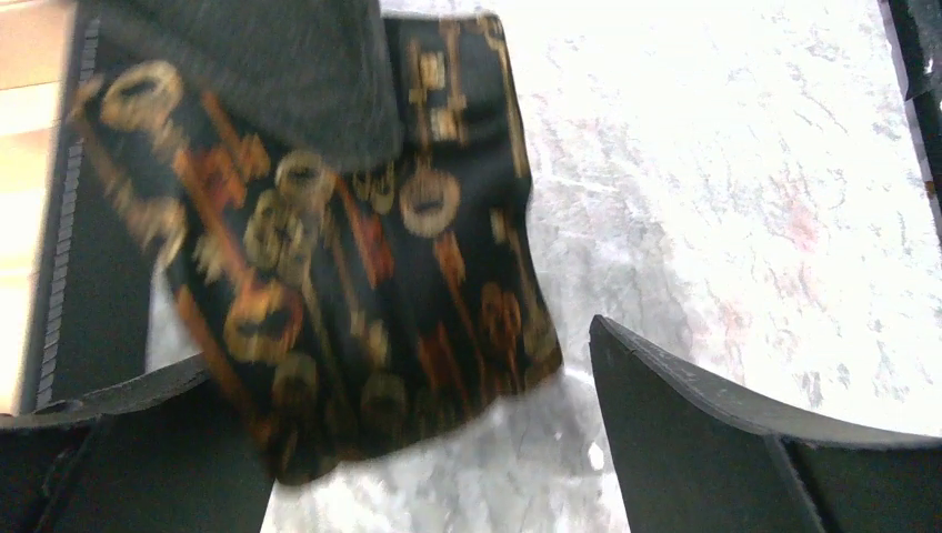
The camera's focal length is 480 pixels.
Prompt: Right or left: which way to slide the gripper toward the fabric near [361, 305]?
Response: Left

